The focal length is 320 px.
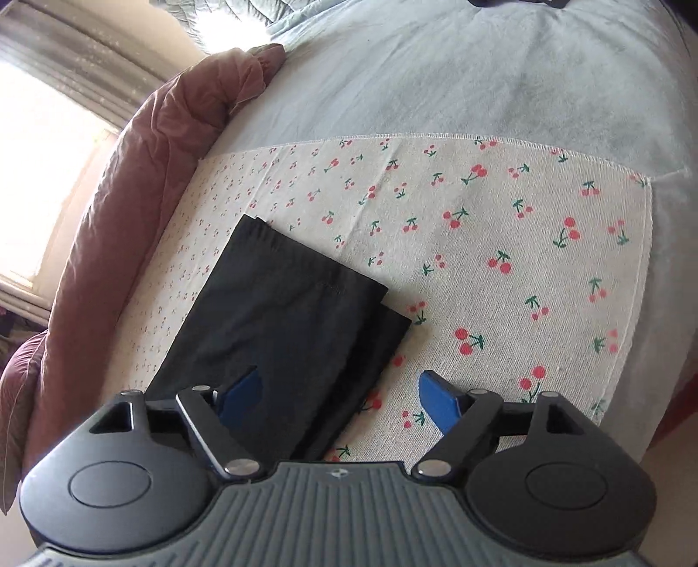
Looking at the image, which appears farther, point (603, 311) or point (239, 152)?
point (239, 152)

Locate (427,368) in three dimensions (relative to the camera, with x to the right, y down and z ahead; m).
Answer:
(0.046, 0.036, 0.162)

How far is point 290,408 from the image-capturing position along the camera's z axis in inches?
8.02

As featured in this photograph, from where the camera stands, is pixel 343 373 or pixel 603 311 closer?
pixel 603 311

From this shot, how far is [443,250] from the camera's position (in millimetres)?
179

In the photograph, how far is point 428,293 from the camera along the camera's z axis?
177 millimetres

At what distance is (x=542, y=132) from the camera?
0.16m

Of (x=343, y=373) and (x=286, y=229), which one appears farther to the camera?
(x=286, y=229)

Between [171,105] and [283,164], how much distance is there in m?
0.49

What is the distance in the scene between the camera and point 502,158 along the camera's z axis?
17.2 centimetres

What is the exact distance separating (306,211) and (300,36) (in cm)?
68.1

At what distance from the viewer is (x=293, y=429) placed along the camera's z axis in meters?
0.20

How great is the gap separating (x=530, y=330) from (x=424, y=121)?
0.19 metres

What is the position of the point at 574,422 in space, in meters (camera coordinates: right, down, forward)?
(0.061, 0.033, 0.064)

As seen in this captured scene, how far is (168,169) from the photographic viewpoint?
60.8cm

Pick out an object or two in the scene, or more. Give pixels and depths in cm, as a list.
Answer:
- cloth [502,227]: 16.0 cm
- light blue bedspread [480,79]: 20.7 cm

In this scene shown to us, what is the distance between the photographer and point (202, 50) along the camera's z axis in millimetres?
1120

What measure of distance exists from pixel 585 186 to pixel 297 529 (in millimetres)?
191
